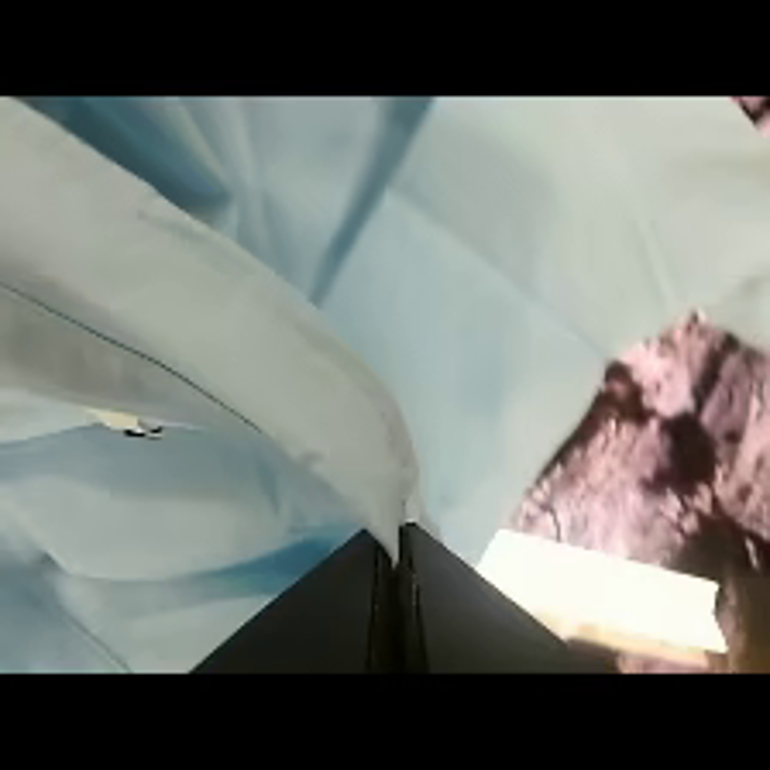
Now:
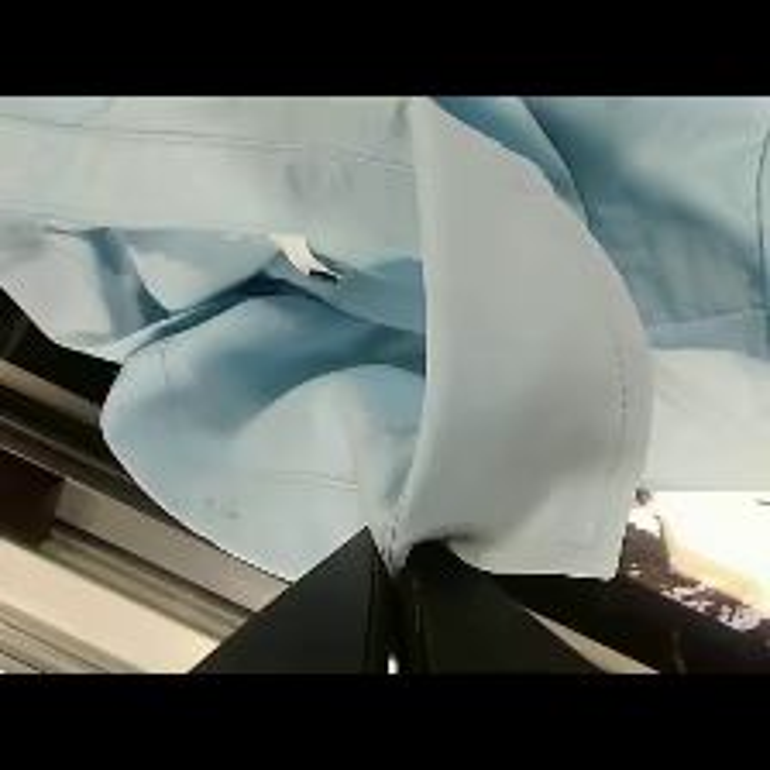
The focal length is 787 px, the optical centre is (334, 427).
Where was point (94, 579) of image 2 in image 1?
out of view
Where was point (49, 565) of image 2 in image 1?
out of view
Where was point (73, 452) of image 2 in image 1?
out of view
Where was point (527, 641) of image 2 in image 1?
on the gripper
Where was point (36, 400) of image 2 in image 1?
out of view
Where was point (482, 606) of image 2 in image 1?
on the gripper
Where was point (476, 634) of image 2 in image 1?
on the gripper
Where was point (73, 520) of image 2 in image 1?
out of view
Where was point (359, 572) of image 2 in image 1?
on the gripper
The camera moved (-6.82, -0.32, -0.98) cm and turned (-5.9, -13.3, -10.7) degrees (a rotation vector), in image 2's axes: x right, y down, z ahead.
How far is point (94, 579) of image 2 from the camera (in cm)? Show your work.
Match in image 1: out of view, so can't triangulate
Estimated depth: about 41.2 cm
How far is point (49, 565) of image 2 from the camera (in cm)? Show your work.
Match in image 1: out of view, so can't triangulate
Estimated depth: about 41.4 cm
